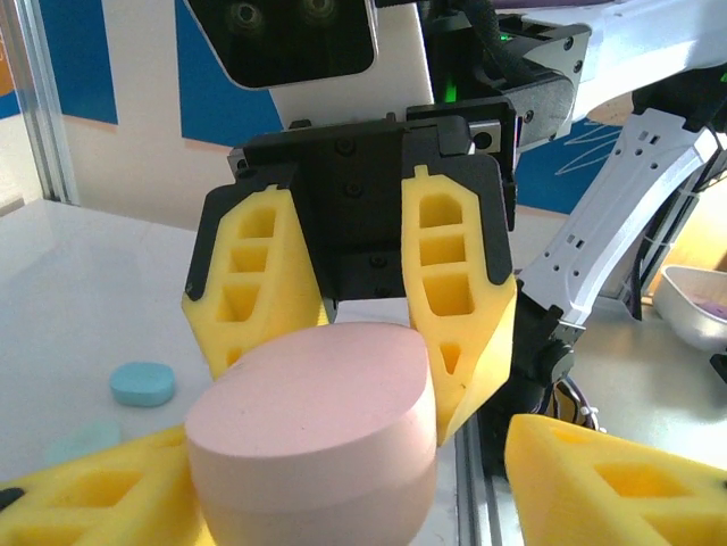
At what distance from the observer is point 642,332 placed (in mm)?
689

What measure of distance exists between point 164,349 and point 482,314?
489 mm

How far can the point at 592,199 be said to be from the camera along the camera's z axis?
1.352 feet

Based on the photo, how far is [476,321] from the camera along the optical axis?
0.310 feet

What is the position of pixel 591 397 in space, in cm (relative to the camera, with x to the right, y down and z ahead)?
(28.3, 15.6, 55.3)

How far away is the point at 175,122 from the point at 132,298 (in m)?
0.319

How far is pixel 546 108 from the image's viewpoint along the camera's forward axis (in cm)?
21.6

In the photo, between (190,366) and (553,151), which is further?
(553,151)

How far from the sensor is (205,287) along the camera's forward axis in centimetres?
11.2

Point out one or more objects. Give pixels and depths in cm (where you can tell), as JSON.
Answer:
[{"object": "case", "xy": [312, 427], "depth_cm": 5.7}, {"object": "white bowl", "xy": [693, 302]}]

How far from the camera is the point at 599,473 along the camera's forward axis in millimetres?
67

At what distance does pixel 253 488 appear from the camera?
5.4 cm

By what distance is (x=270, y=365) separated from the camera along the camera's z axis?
78mm

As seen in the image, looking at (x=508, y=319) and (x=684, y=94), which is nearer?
(x=508, y=319)

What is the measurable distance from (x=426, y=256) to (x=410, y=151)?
0.033 meters

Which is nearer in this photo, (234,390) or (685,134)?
(234,390)

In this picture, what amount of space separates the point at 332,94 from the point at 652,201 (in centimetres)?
35.8

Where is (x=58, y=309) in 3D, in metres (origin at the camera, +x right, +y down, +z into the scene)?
(-0.369, 0.045, 0.533)
